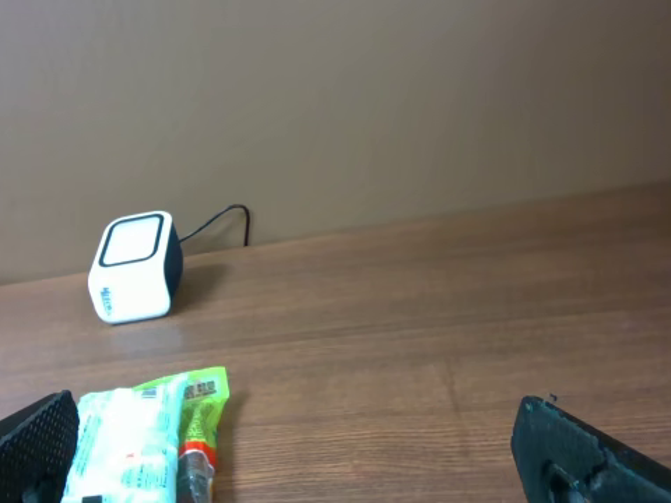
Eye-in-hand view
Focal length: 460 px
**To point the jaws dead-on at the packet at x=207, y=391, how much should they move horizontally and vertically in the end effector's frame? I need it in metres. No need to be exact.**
0.07 m to the left, 0.17 m down

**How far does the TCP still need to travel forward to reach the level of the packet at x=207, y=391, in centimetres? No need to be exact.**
20 cm

